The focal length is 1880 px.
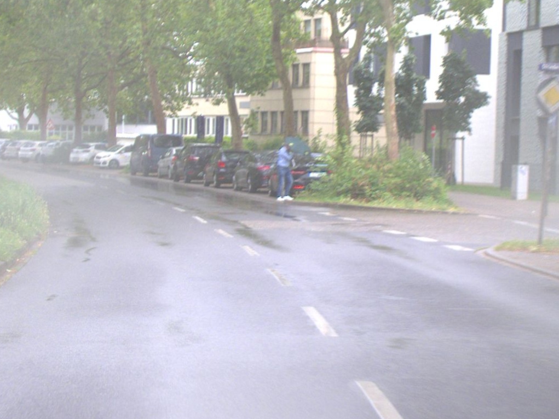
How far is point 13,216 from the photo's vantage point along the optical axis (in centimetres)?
2932

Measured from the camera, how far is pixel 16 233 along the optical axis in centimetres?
2497

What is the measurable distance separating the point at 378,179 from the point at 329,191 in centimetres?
196

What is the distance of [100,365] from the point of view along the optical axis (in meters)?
13.1

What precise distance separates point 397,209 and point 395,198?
575 cm

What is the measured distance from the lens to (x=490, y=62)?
241 feet

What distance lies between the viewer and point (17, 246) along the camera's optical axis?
2459 cm

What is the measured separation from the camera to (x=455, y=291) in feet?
65.4

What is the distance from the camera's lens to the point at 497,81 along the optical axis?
7293cm

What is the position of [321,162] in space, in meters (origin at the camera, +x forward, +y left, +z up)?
(55.90, -1.23, 1.41)

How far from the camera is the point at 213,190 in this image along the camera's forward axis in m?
75.7

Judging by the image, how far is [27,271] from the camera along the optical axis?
23556 mm

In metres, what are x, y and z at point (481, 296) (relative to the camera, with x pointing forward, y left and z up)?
(19.22, -2.06, -0.88)

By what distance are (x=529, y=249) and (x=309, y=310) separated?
10757 mm

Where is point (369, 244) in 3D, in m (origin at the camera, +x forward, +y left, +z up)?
(29.01, -1.39, -0.53)
